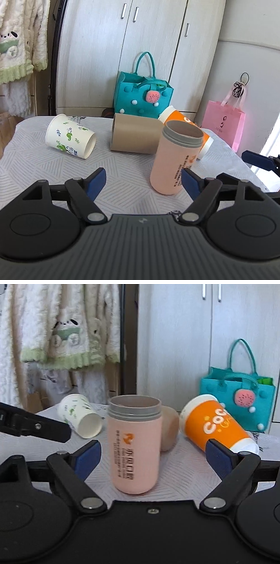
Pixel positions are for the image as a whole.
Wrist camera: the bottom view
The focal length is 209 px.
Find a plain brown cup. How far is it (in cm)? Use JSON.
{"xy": [169, 432], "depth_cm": 31.8}
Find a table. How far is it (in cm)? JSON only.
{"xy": [178, 478], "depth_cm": 27.1}
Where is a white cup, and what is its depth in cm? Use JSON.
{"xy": [79, 415], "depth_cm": 35.1}
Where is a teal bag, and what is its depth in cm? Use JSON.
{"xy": [238, 395], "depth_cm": 71.3}
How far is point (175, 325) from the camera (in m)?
0.92
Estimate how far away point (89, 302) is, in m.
0.79
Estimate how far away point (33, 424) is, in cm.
13.9
